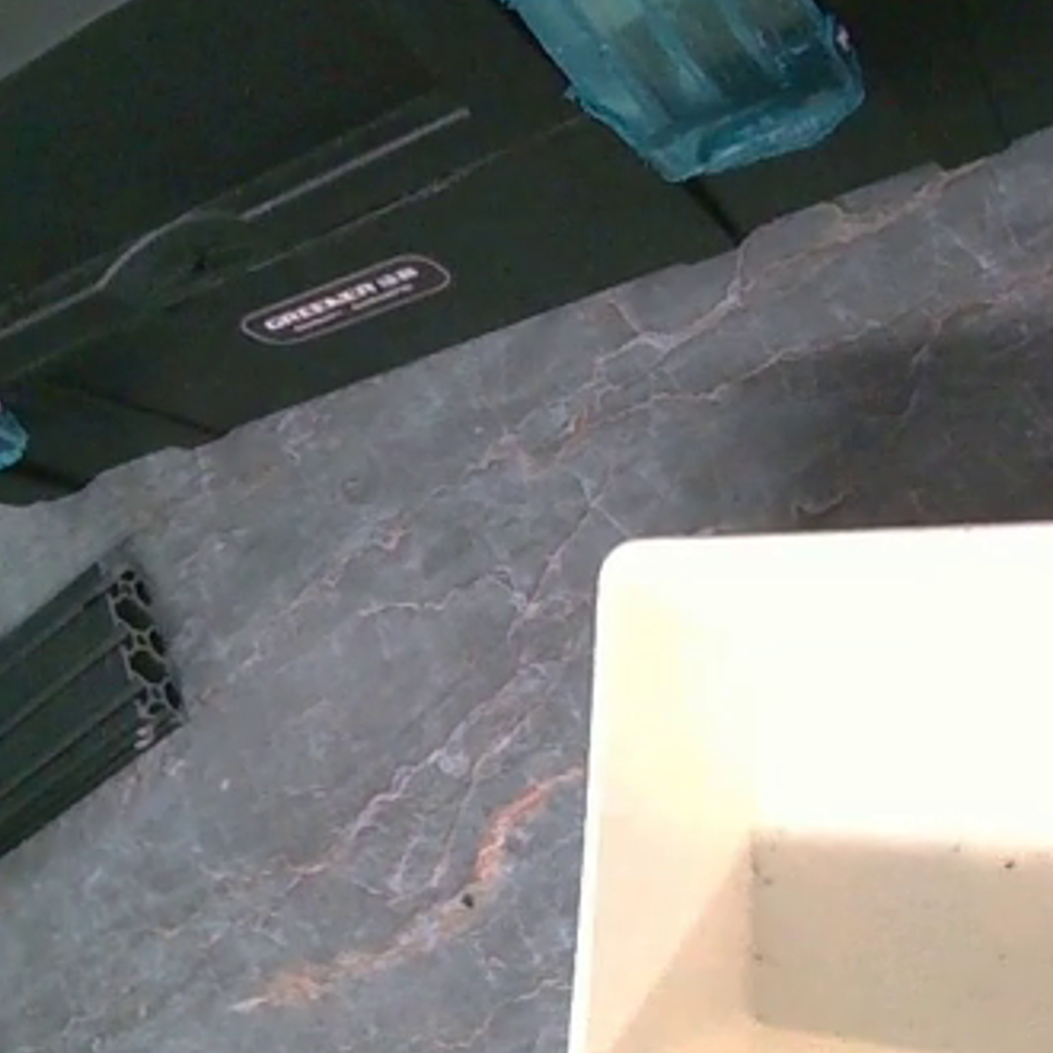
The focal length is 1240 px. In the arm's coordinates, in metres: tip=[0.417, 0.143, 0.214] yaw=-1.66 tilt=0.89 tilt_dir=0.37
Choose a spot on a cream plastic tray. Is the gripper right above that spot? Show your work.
Cream plastic tray: pixel (869, 904)
Where the gripper would land: (998, 905)
Offset right in the picture ≈ -0.027 m
Offset up in the picture ≈ 0.000 m
Picture right, in the arm's axes = (cos(yaw), sin(yaw)) = (cos(-1.66), sin(-1.66)) = (-0.089, -0.996)
Picture up, in the arm's axes = (-sin(yaw), cos(yaw)) = (0.996, -0.089)
Move = offset right × picture right + offset up × picture up = -0.027 × (-0.089, -0.996) + 0.000 × (0.996, -0.089) = (0.002, 0.027) m
Target = tip + move = (0.417, 0.143) + (0.002, 0.027) = (0.419, 0.170) m
Distance to move = √(0.002² + 0.027²) = 0.027 m
Lined up (within 0.02 m)? 0.027 ≥ 0.02, so no
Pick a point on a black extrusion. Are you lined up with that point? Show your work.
Black extrusion: pixel (68, 700)
Where the gripper would land: (998, 905)
Offset right in the picture ≈ -0.278 m
Offset up in the picture ≈ 0.063 m
Picture right, in the arm's axes = (cos(yaw), sin(yaw)) = (cos(-1.66), sin(-1.66)) = (-0.089, -0.996)
Picture up, in the arm's axes = (-sin(yaw), cos(yaw)) = (0.996, -0.089)
Move = offset right × picture right + offset up × picture up = -0.278 × (-0.089, -0.996) + 0.063 × (0.996, -0.089) = (0.087, 0.271) m
Target = tip + move = (0.417, 0.143) + (0.087, 0.271) = (0.504, 0.414) m
Distance to move = √(0.087² + 0.271²) = 0.285 m
Lined up (within 0.02 m)? 0.285 ≥ 0.02, so no
